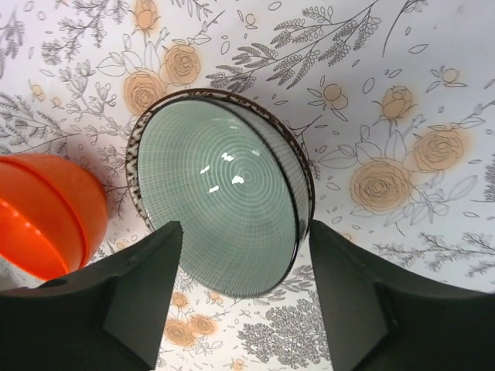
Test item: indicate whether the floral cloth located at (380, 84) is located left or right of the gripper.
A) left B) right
B)
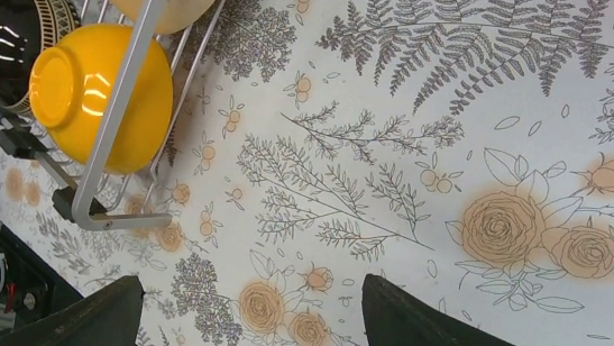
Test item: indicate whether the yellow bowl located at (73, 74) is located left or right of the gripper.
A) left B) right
A)
